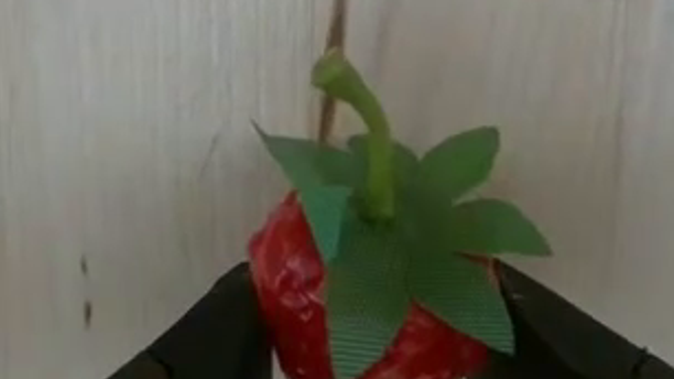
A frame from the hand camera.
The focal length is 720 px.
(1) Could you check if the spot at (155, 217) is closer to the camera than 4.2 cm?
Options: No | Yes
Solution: No
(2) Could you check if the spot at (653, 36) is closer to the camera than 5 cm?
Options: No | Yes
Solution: No
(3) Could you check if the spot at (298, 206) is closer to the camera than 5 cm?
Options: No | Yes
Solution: No
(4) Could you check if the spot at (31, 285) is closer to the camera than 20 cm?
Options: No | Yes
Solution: Yes
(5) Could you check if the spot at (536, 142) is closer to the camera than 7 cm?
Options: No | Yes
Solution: No
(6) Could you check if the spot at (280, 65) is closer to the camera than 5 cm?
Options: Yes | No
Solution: No
